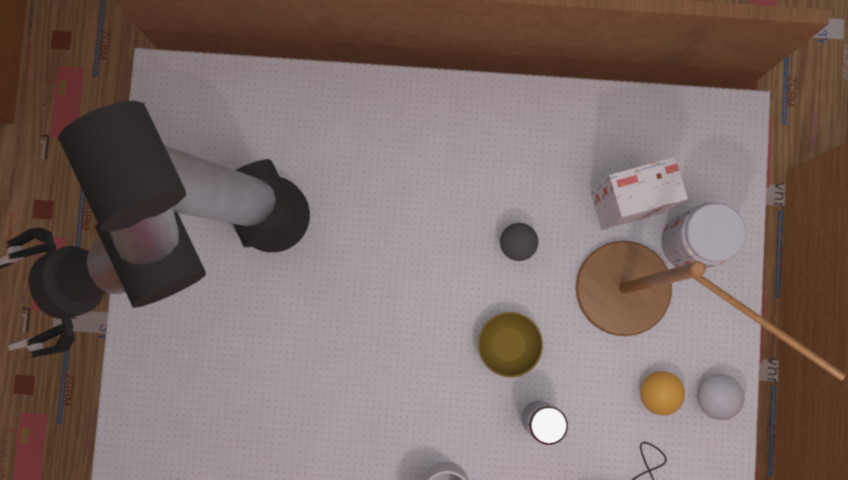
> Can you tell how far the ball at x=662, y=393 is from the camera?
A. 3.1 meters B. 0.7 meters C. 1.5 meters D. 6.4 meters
C.
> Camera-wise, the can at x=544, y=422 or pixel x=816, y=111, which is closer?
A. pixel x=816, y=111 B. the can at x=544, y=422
B.
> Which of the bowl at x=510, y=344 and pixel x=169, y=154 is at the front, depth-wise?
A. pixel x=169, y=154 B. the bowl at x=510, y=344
A.
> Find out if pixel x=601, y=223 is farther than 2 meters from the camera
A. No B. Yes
A.
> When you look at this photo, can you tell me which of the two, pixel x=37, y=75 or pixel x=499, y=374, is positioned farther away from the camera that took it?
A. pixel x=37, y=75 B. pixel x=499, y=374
A.
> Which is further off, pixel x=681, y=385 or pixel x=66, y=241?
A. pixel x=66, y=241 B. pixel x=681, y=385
A.
